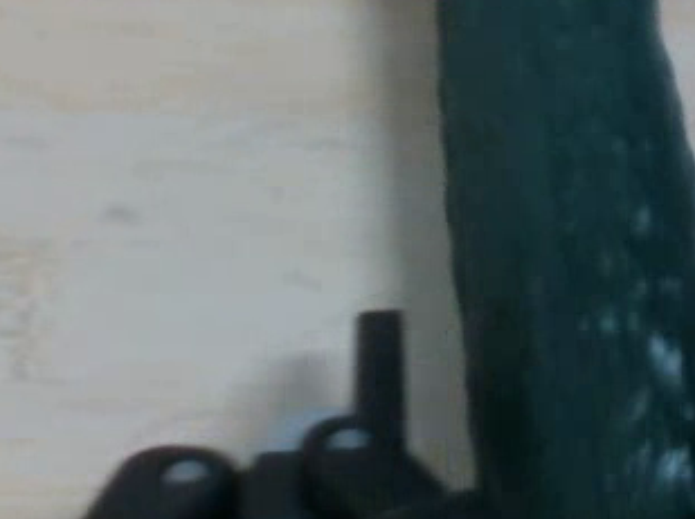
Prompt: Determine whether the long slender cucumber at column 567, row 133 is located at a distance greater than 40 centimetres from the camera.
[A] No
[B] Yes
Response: A

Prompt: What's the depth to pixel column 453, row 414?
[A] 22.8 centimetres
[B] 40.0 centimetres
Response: A

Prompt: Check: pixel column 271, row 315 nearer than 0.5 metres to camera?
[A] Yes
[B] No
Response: A

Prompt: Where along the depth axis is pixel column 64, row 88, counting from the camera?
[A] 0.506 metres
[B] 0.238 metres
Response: B

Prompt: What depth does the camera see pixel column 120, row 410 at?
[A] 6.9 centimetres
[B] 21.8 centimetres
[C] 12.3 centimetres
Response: B

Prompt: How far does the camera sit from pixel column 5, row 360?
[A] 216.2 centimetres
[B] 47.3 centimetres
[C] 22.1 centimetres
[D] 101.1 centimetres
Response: C

